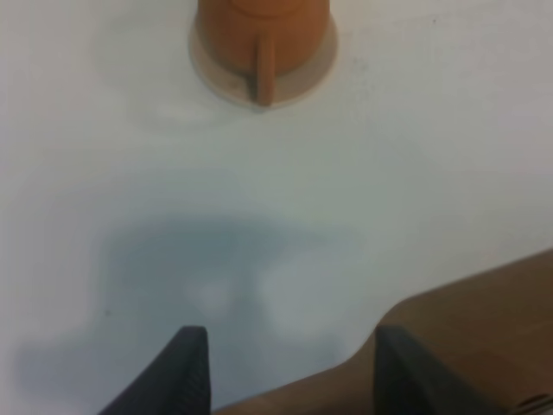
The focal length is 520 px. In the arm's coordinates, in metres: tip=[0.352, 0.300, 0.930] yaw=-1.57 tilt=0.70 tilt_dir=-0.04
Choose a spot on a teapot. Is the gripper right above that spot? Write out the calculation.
Teapot: pixel (261, 25)
Going straight down, the gripper lands at: (276, 356)
Gap right in the image ≈ -0.009 m
Gap up in the image ≈ 0.192 m
Image right, in the arm's axes = (cos(yaw), sin(yaw)) = (cos(-1.57), sin(-1.57)) = (0.001, -1.000)
Image up, in the arm's axes = (-sin(yaw), cos(yaw)) = (1.000, 0.001)
Move = gap right × image right + gap up × image up = -0.009 × (0.001, -1.000) + 0.192 × (1.000, 0.001) = (0.192, 0.009) m
New position = tip + move = (0.352, 0.300) + (0.192, 0.009) = (0.544, 0.309) m
Distance to move = √(0.192² + 0.009²) = 0.192 m
Lined up (within 0.02 m)? 0.192 ≥ 0.02, so no
